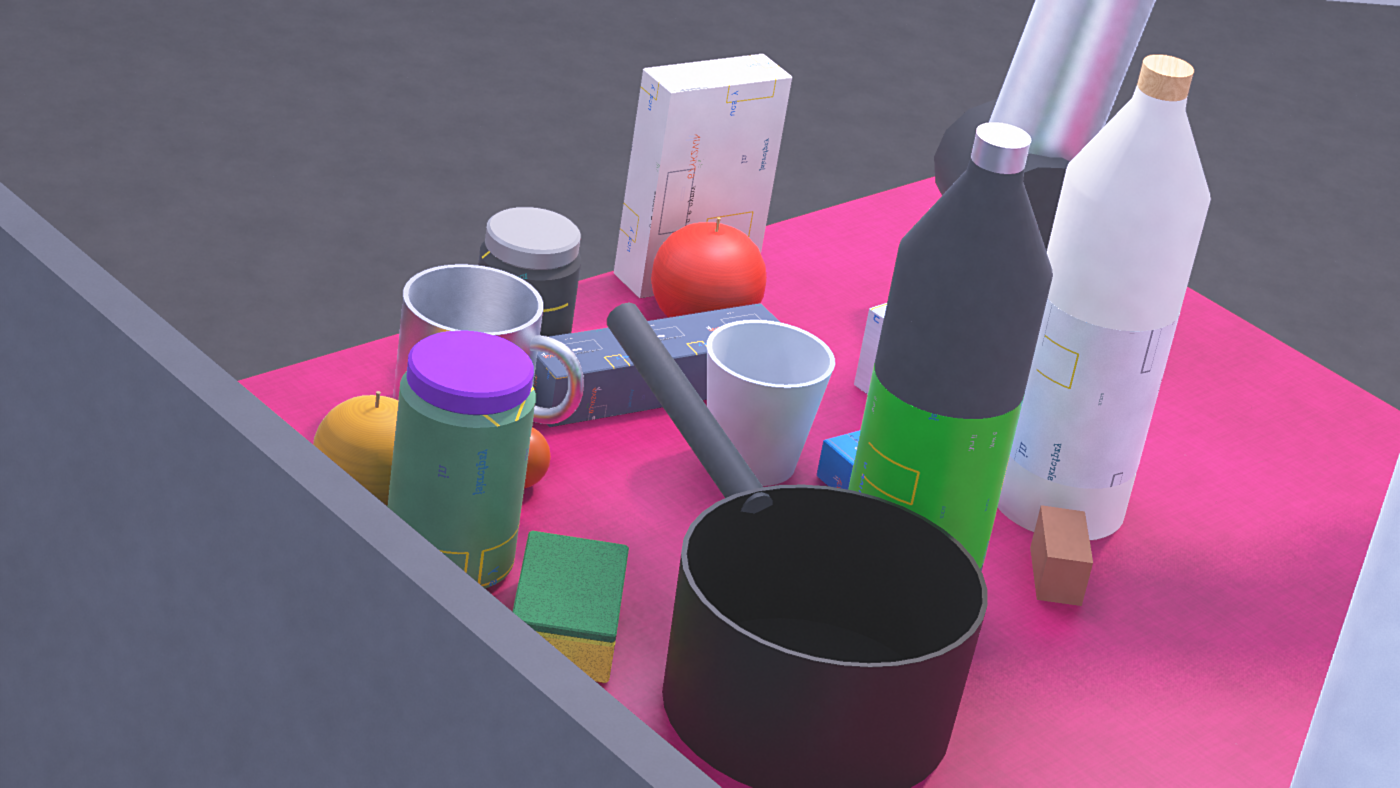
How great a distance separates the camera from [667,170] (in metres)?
1.856

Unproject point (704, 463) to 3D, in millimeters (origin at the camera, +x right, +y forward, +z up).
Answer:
(3, 1564, -40)

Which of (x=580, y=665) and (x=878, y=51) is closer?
(x=580, y=665)

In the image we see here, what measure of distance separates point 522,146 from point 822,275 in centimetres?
158.3

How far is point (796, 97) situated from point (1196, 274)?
63.4 centimetres

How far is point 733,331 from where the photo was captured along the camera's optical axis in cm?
172.7

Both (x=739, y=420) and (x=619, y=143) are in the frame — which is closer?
(x=739, y=420)

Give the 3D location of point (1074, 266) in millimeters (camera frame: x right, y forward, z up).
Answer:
(226, 1632, 77)

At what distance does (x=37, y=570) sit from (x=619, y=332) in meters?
0.483

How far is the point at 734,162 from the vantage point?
1884mm

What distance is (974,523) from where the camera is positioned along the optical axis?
1.568 meters

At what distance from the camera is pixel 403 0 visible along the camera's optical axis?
3.847 m

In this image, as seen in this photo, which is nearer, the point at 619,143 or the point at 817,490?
the point at 817,490

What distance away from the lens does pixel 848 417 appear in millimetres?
1807

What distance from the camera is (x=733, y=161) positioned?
188.3cm

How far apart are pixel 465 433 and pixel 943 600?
287mm

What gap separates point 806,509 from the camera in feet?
5.105

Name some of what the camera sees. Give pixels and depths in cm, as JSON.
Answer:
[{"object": "cup", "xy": [766, 391], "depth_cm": 166.9}, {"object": "bottle", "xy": [958, 347], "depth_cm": 149.7}]
